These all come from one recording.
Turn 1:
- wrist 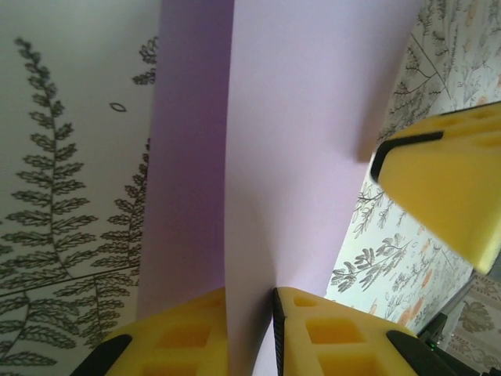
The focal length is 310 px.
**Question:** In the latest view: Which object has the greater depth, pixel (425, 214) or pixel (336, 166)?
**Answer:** pixel (336, 166)

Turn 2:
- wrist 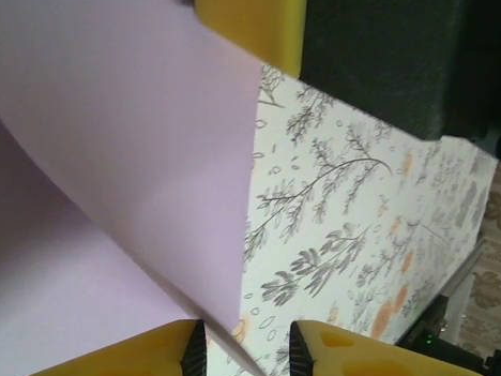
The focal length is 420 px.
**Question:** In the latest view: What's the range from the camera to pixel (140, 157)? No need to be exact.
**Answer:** about 0.12 m

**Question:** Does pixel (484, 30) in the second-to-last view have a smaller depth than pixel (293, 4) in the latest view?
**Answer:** no

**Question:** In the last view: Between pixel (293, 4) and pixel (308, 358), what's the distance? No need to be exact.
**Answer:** about 0.07 m

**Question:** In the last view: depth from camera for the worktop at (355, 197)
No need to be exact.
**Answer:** about 0.24 m

